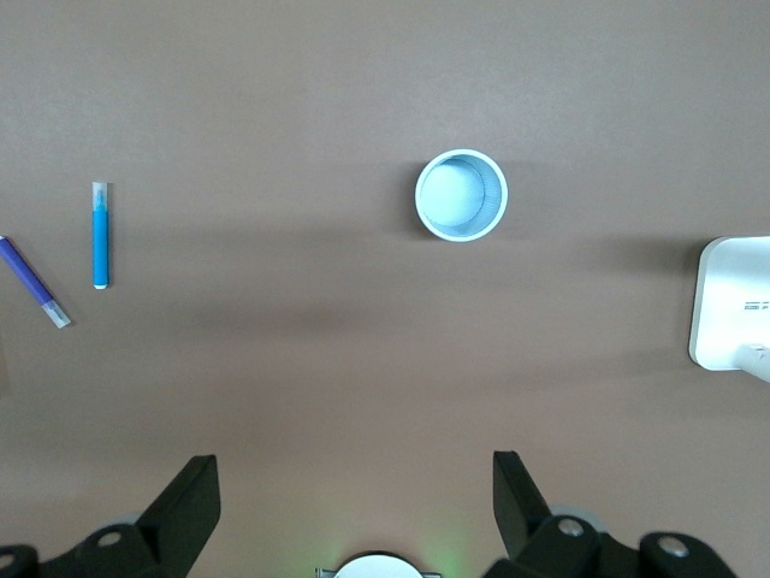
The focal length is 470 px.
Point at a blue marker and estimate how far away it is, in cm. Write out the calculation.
Pixel: (100, 187)
Endpoints: (101, 183), (101, 288)
Size in the image = 288 - 183 = 105 px
Physical size ~ 12.9 cm
Depth = focal length * physical size / size in the image = 470 * 12.9 / 105 = 57.7 cm
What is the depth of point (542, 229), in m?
0.556
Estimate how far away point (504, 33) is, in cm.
50.2
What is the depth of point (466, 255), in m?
0.567
